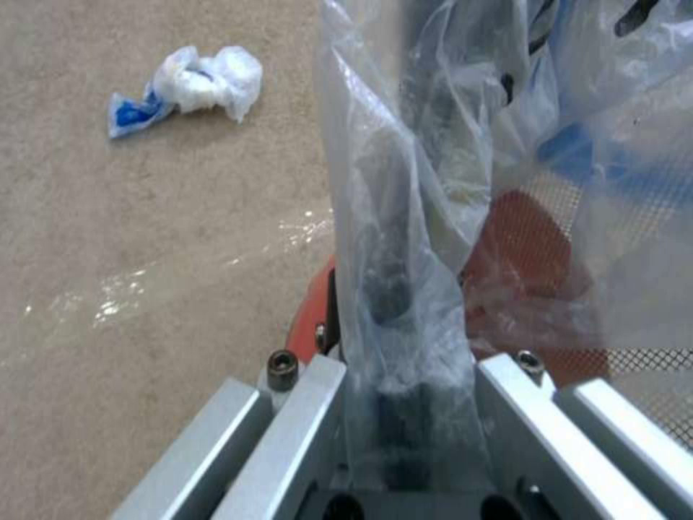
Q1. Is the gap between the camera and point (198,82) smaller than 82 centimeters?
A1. yes

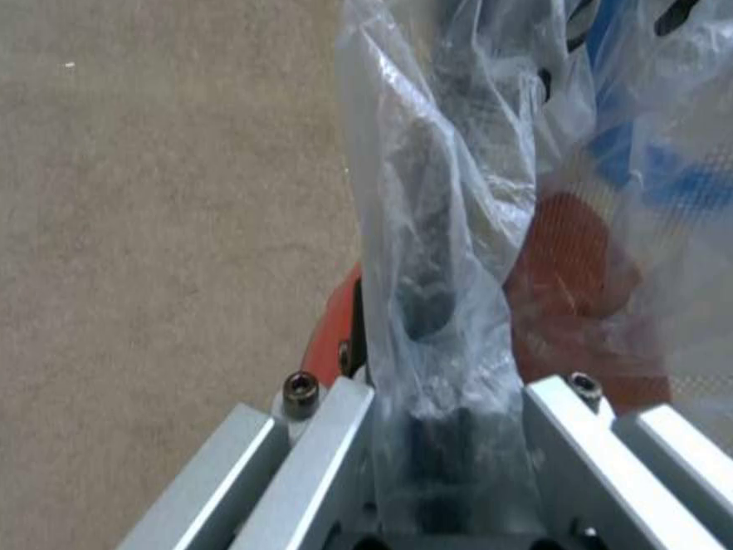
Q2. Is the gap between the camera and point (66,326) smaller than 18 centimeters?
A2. no

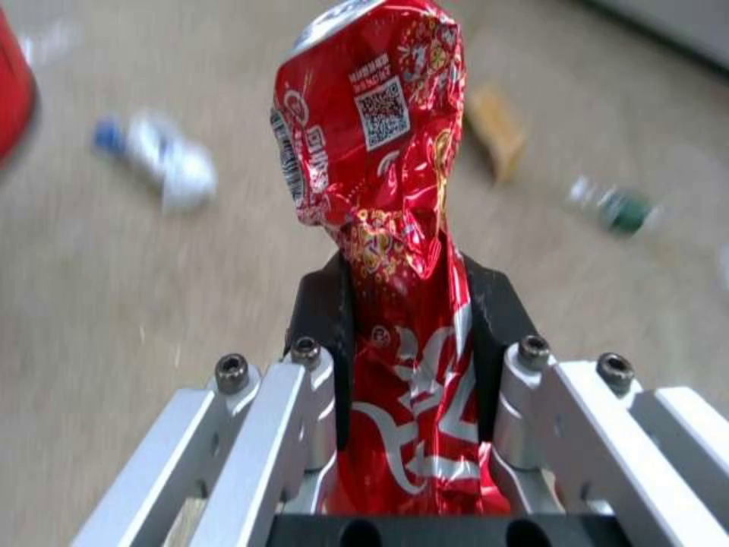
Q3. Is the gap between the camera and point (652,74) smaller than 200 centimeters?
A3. yes

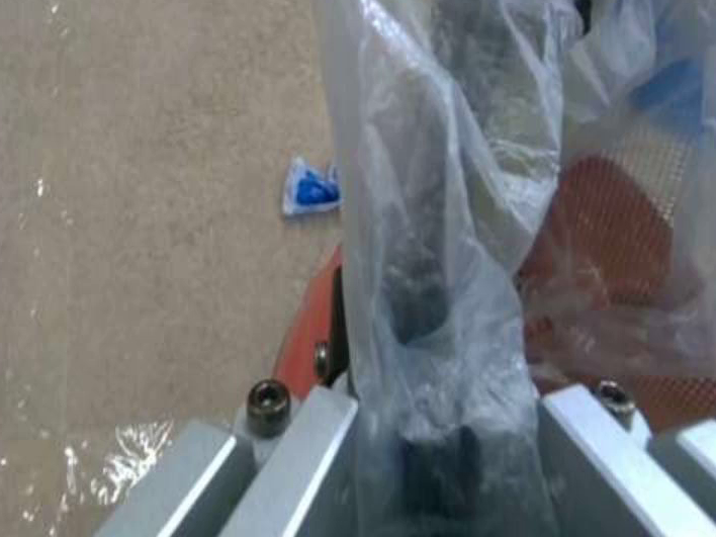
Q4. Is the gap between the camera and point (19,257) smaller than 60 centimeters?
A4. yes

